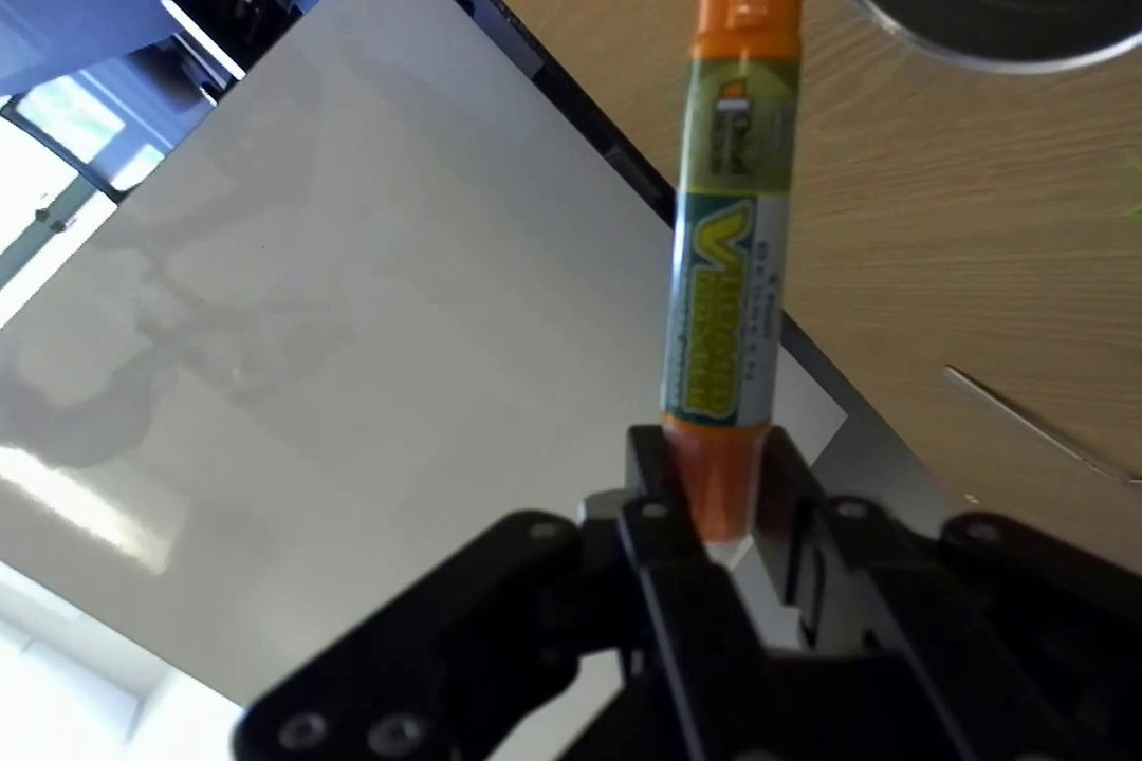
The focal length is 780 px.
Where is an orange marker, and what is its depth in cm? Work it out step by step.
Pixel: (744, 51)
Edge pixels: (674, 265), (782, 274)
Size in pixels = sqrt((782 - 674)^2 + (274 - 265)^2) = 108 px
Real size ≈ 2.0 cm
Depth = focal length * real size / size in pixels = 780 * 2.0 / 108 = 14.4 cm
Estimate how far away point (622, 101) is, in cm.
56.5
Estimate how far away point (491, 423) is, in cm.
81.3
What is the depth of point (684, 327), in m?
0.149
